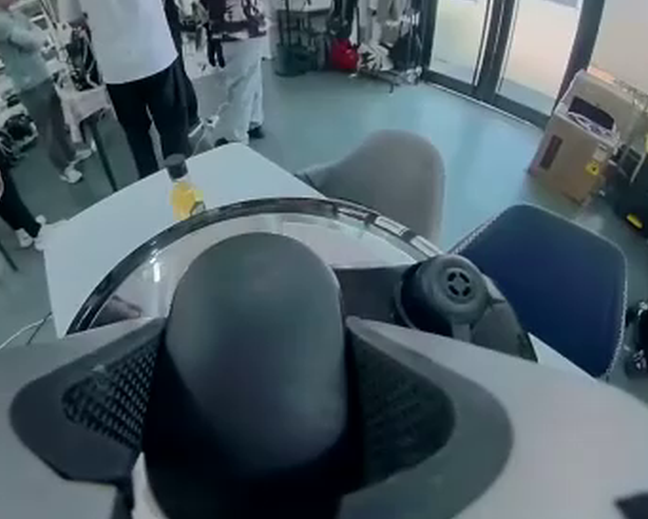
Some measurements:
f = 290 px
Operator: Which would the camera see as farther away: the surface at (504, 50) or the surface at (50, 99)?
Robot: the surface at (504, 50)
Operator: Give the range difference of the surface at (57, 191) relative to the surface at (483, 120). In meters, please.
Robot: -0.93 m
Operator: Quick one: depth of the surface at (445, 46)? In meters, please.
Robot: 2.86 m
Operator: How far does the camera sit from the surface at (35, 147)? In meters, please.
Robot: 2.28 m
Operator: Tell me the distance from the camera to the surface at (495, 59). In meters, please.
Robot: 2.56 m
